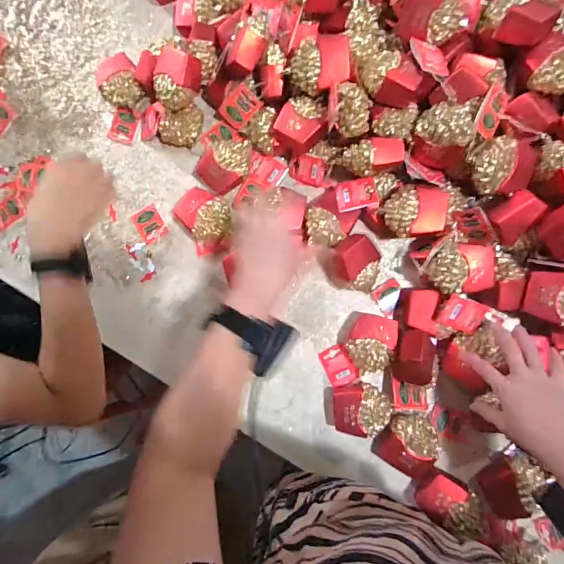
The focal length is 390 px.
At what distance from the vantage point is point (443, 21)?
0.541 meters

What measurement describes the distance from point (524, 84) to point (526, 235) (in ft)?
0.693

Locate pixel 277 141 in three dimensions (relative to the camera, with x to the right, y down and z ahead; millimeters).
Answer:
(-8, -220, 599)

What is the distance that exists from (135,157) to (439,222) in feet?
1.629

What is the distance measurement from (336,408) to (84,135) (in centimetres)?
61.1

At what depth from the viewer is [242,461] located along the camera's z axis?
947mm

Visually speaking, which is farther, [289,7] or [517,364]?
[289,7]

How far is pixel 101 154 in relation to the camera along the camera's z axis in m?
0.650

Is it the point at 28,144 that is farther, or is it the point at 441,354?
the point at 28,144

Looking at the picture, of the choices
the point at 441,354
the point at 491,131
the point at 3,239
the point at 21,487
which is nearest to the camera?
the point at 491,131

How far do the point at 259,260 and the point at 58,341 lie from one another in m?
0.295

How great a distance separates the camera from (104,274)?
2.089 ft

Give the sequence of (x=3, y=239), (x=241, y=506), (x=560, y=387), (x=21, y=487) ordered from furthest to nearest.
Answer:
(x=21, y=487), (x=241, y=506), (x=3, y=239), (x=560, y=387)

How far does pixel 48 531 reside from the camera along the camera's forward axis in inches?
56.88

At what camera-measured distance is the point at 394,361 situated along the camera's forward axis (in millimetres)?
563

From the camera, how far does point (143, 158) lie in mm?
648

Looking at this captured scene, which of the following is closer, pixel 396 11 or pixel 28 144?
pixel 396 11

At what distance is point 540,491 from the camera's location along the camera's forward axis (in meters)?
0.460

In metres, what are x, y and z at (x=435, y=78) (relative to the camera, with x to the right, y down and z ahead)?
(0.204, -0.270, 0.511)

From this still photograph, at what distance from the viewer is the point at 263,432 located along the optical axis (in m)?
0.613

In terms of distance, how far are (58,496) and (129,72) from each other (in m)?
1.559

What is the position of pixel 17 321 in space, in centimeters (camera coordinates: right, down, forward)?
(-44.4, 6.6, 64.3)

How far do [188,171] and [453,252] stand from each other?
432mm
